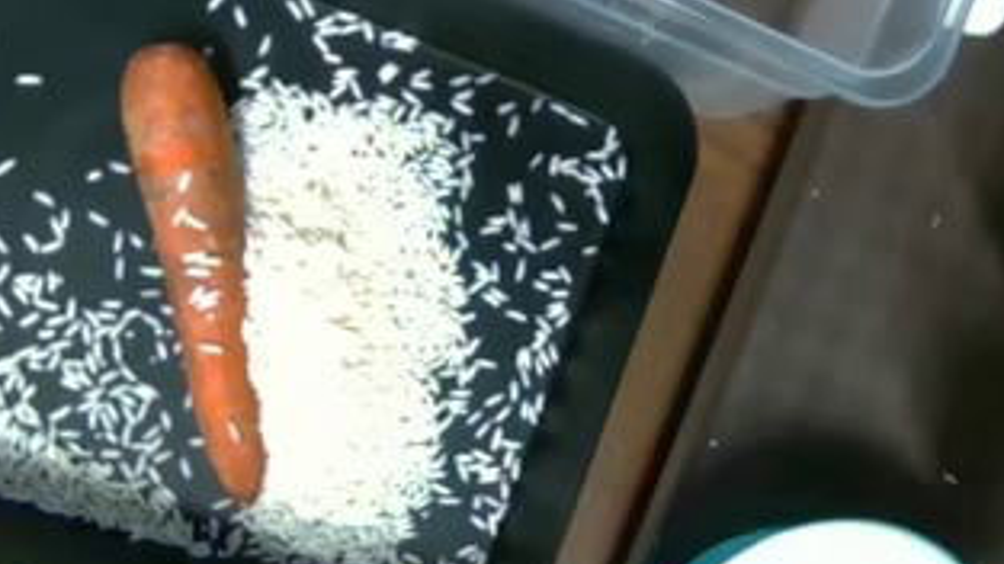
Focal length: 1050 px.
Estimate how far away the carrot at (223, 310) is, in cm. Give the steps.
Actual size ≈ 12.0 cm
Edge pixels: (157, 45), (263, 468)
Apparent size = √((263 − 157)² + (468 − 45)²) = 436 px
Depth = focal length × actual size ÷ apparent size = 1050 × 12.0 ÷ 436 = 28.9 cm
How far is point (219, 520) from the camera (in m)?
0.30
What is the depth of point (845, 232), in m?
0.35
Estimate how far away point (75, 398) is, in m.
0.30
